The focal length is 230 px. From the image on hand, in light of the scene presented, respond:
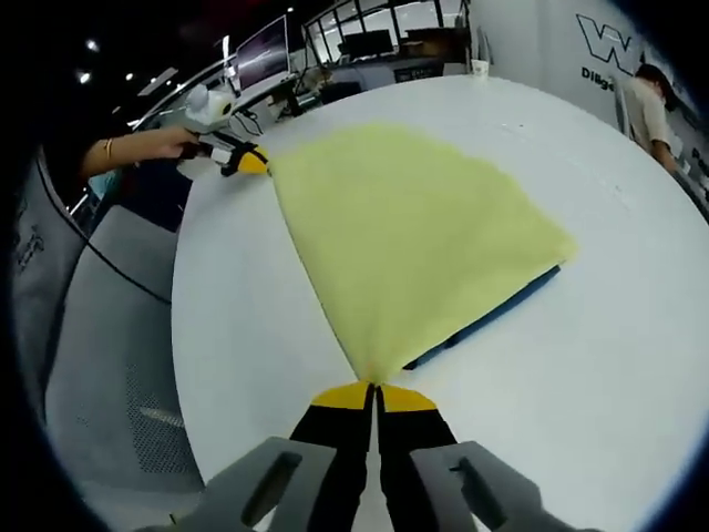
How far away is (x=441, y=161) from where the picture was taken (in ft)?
0.762

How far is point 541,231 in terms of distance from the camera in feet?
0.488

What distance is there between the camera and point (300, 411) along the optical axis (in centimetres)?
13.1

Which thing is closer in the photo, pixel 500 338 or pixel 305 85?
pixel 500 338

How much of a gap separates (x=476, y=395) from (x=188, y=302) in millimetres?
292

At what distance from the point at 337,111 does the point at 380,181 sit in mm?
394

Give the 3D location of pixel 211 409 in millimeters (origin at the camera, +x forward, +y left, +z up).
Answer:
(139, 129, -112)

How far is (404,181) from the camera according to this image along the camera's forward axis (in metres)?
0.220

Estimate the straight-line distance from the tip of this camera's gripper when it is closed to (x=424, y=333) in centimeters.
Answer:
3.1

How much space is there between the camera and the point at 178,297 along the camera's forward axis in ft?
0.732

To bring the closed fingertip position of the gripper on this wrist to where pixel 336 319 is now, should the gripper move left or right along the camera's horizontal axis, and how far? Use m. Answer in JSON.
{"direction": "left", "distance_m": 0.032}

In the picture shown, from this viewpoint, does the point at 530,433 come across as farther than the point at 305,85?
No

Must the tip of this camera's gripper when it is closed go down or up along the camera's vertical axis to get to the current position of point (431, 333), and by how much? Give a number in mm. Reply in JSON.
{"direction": "up", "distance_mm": 21}

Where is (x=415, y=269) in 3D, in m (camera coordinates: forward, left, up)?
(0.156, -0.033, 0.003)

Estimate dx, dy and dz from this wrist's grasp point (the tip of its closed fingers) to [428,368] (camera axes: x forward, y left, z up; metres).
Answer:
(0.005, -0.027, -0.003)

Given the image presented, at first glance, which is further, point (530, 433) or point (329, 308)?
point (329, 308)

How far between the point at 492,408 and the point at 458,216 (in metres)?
0.142

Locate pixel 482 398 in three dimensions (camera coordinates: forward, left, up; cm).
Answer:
(11.5, -7.0, -7.5)

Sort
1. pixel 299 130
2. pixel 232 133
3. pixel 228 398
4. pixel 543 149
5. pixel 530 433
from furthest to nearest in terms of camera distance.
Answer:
pixel 299 130, pixel 232 133, pixel 543 149, pixel 228 398, pixel 530 433

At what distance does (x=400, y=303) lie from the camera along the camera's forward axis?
0.477 ft

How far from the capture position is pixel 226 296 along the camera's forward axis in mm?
201

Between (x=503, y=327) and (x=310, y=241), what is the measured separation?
0.564 ft

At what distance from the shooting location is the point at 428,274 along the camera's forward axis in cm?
15.2

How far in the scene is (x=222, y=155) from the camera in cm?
27.5

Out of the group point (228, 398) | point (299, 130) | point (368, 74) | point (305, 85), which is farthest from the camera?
point (305, 85)

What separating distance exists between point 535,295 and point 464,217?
0.083 meters
